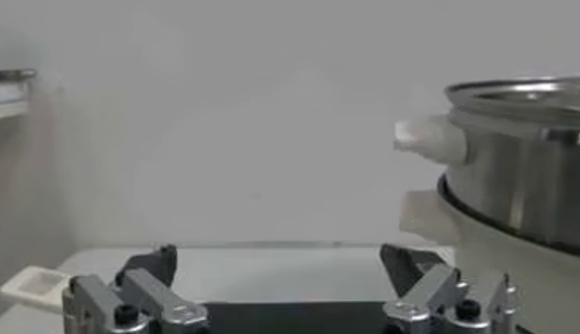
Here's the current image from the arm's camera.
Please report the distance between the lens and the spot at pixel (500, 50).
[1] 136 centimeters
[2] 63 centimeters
2
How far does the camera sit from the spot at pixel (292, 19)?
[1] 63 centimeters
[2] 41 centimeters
1
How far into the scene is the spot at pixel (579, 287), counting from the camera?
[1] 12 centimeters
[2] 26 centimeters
2
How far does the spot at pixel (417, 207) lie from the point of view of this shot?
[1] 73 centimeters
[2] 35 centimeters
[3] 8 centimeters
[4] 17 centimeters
2
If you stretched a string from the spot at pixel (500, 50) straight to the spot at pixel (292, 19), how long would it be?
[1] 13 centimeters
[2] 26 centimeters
2
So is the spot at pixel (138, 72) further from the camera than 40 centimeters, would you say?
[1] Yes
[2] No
1
